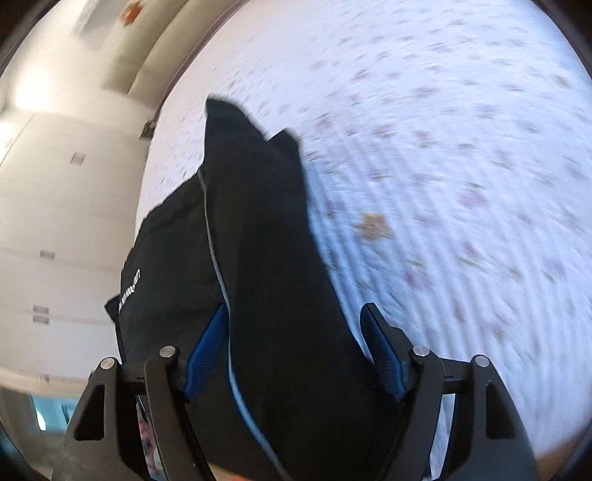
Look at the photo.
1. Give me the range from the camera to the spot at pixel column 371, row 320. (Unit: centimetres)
Its depth is about 9.4 cm.
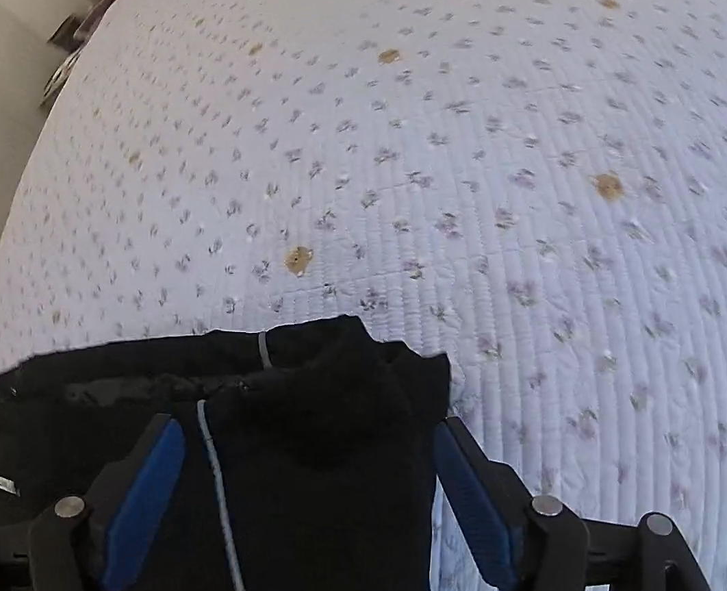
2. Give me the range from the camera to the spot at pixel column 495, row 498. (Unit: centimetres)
Its depth is about 7.9 cm.
